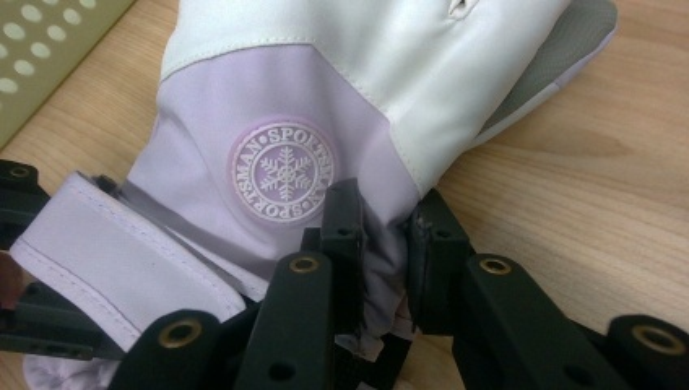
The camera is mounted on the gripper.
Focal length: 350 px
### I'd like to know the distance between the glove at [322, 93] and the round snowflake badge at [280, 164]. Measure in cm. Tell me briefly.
Looks like 2.0 cm.

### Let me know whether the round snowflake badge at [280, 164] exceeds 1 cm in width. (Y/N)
Y

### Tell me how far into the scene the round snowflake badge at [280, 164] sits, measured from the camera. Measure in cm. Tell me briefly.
About 8.5 cm from the camera.

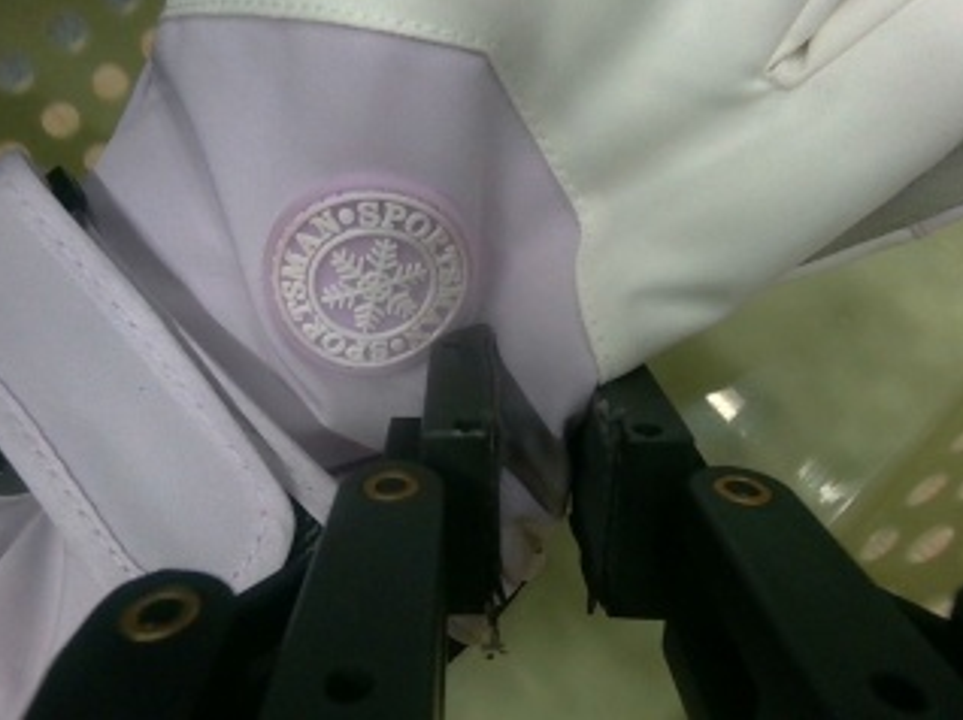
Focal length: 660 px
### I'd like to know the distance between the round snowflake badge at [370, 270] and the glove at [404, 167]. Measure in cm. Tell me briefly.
Looks like 1.4 cm.

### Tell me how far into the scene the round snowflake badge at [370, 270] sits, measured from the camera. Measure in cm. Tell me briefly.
About 8.5 cm from the camera.

